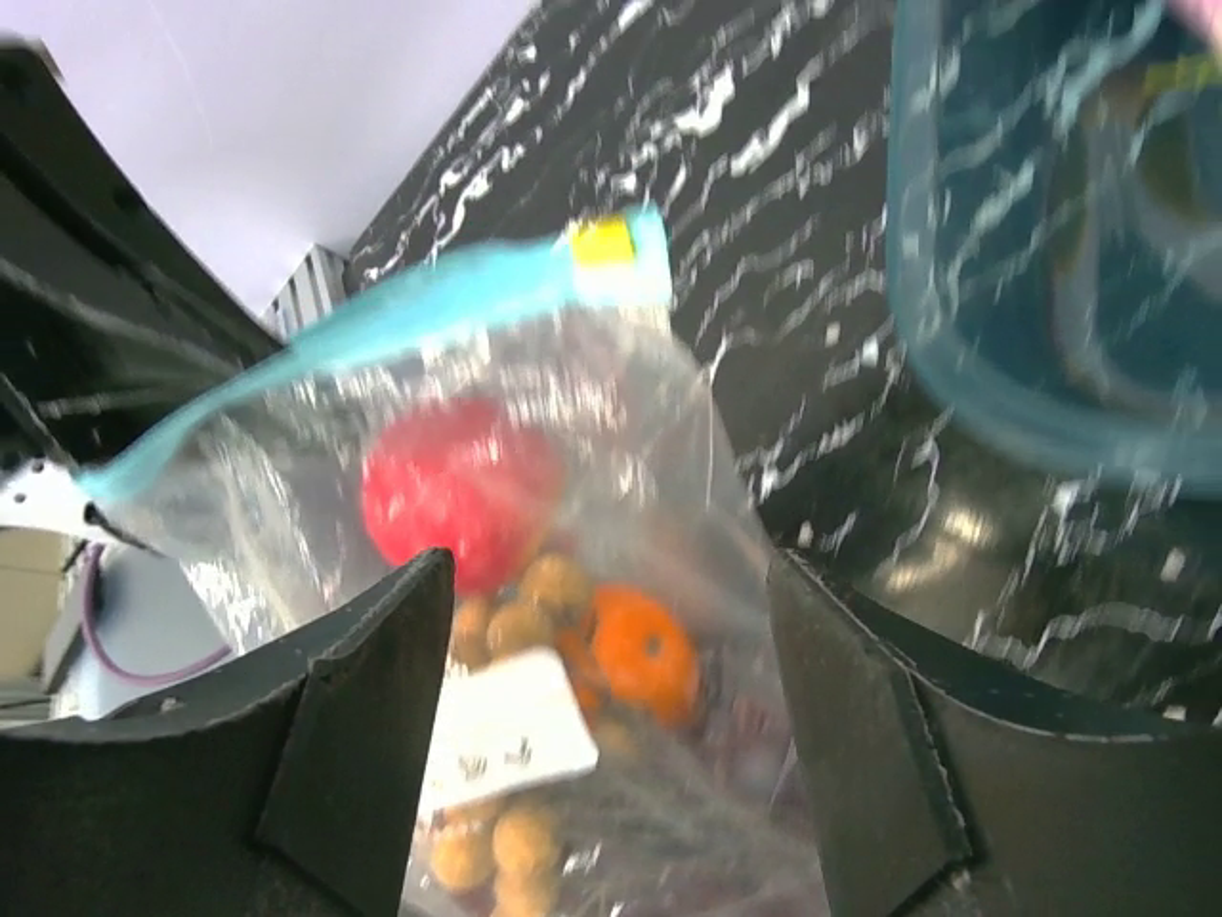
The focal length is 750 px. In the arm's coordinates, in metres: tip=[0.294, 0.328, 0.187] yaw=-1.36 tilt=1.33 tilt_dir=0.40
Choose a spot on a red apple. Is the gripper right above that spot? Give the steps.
Red apple: at (461, 478)
Going straight down, the gripper lands at: (902, 659)
Gap right in the image ≈ -0.050 m
Gap up in the image ≈ 0.031 m
Image right, in the arm's axes = (cos(yaw), sin(yaw)) = (cos(-1.36), sin(-1.36)) = (0.209, -0.978)
Image up, in the arm's axes = (-sin(yaw), cos(yaw)) = (0.978, 0.209)
Move = gap right × image right + gap up × image up = -0.050 × (0.209, -0.978) + 0.031 × (0.978, 0.209) = (0.020, 0.055) m
Target = tip + move = (0.294, 0.328) + (0.020, 0.055) = (0.314, 0.383) m
Length of the move = √(0.020² + 0.055²) = 0.059 m
Lined up (within 0.02 m)? 0.059 ≥ 0.02, so no
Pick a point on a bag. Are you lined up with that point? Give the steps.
Bag: at (503, 409)
Going straight down, the gripper lands at: (902, 659)
Gap right in the image ≈ -0.032 m
Gap up in the image ≈ 0.044 m
Image right, in the arm's axes = (cos(yaw), sin(yaw)) = (cos(-1.36), sin(-1.36)) = (0.209, -0.978)
Image up, in the arm's axes = (-sin(yaw), cos(yaw)) = (0.978, 0.209)
Move = gap right × image right + gap up × image up = -0.032 × (0.209, -0.978) + 0.044 × (0.978, 0.209) = (0.036, 0.040) m
Target = tip + move = (0.294, 0.328) + (0.036, 0.040) = (0.330, 0.368) m
Length of the move = √(0.036² + 0.040²) = 0.054 m
Lined up (within 0.02 m)? 0.054 ≥ 0.02, so no
